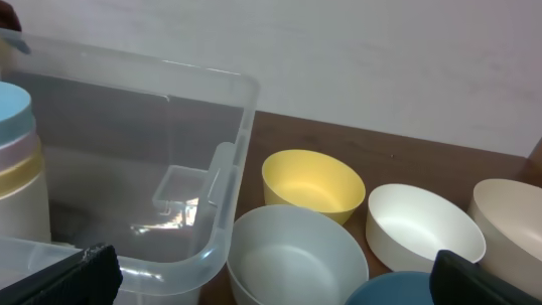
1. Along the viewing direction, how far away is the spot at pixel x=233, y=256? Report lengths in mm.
287 mm or so.
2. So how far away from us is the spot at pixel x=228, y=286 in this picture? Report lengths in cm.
It's roughly 27.6 cm from the lens.
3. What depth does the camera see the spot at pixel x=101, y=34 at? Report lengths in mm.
Somewhere near 532 mm.
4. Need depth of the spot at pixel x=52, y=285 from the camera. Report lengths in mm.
Somewhere near 69 mm.
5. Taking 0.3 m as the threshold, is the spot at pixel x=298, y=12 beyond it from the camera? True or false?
True
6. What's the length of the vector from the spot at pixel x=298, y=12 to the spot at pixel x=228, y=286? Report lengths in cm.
It's about 41.8 cm.
